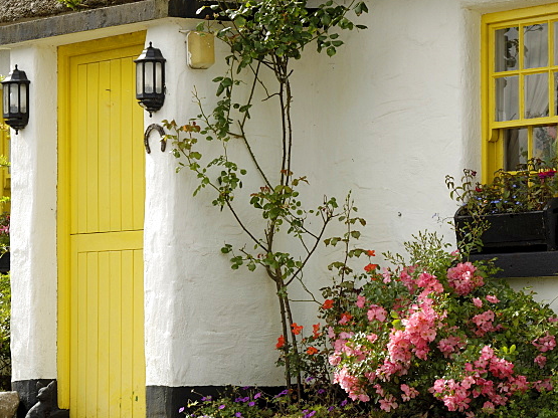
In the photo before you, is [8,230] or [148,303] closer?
[148,303]

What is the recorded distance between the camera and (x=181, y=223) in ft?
24.3

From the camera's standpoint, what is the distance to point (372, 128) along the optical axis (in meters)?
7.50

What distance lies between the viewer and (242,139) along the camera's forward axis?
24.6ft

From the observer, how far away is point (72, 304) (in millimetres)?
8110

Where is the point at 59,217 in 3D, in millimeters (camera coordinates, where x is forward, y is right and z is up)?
(8093, -1365, -53)

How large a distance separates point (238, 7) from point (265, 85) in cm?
49

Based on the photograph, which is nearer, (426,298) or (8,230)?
(426,298)

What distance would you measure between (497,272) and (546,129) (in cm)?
85

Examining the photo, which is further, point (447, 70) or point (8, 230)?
point (8, 230)

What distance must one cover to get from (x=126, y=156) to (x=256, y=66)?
98 centimetres

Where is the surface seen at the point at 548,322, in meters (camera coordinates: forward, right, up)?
(6.59, 1.35, -0.57)

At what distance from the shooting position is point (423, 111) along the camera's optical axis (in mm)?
7269

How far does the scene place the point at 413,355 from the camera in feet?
21.2

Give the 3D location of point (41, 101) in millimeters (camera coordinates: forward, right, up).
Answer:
(8033, -1470, 663)

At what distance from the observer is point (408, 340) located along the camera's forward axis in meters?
6.37

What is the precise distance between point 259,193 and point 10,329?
1.94 metres

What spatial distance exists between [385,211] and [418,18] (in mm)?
1105

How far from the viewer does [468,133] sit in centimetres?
710

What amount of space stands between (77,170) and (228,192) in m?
1.26

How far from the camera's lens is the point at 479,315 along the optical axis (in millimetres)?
6552
